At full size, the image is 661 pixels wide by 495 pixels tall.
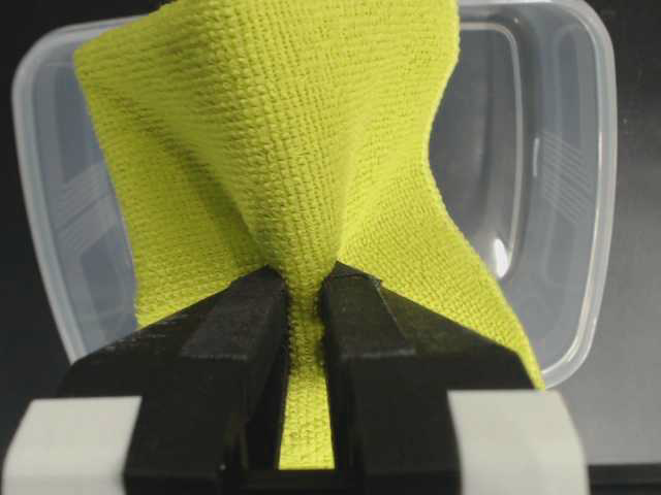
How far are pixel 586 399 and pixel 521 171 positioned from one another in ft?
0.387

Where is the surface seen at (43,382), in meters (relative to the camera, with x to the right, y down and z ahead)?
(-0.124, 0.063, 0.296)

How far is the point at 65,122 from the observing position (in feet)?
0.806

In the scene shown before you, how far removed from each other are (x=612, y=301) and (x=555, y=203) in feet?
0.207

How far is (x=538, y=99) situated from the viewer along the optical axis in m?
0.255

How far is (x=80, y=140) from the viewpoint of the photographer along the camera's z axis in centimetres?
25.2

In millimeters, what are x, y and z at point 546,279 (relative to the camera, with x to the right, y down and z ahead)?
(94, 15, 270)

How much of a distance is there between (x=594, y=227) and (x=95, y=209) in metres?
0.192

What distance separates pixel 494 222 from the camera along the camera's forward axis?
0.903 feet

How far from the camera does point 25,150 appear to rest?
0.235m

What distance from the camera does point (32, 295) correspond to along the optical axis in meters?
0.282

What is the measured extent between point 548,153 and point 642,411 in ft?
0.456

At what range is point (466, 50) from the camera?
0.255 m

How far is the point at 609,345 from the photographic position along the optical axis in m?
0.297

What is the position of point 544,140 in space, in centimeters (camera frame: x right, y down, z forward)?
(8.9, -4.1, 25.9)

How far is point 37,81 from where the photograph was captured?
9.23 inches

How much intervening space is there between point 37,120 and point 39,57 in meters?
0.022

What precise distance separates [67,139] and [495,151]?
16.7 centimetres
